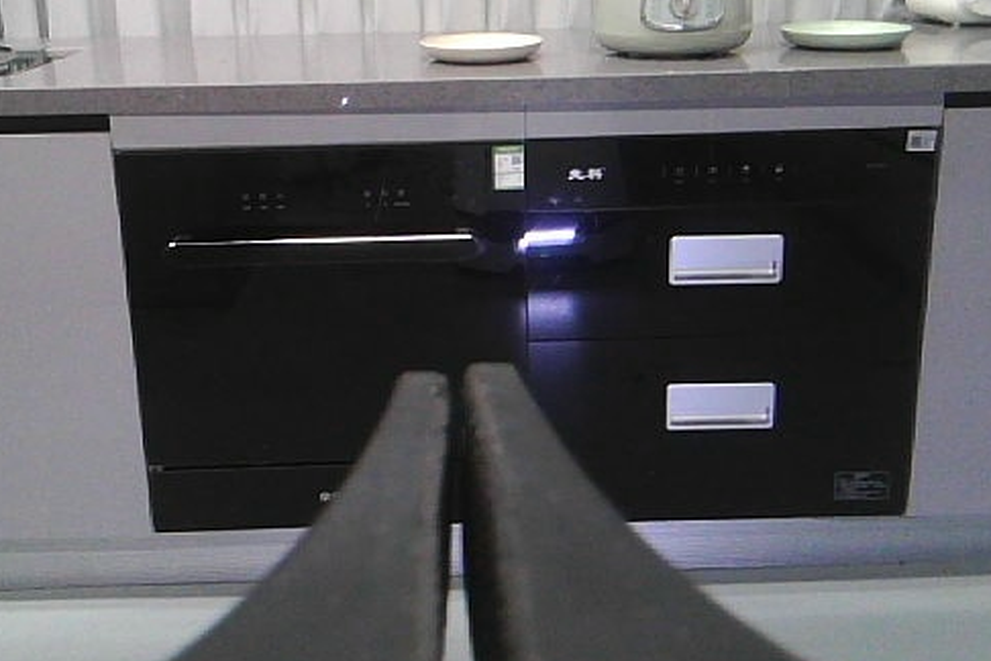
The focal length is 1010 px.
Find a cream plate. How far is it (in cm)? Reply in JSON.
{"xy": [455, 47], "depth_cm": 162.9}
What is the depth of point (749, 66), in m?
1.450
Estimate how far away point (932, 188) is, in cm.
145.2
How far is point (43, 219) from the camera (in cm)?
143.2
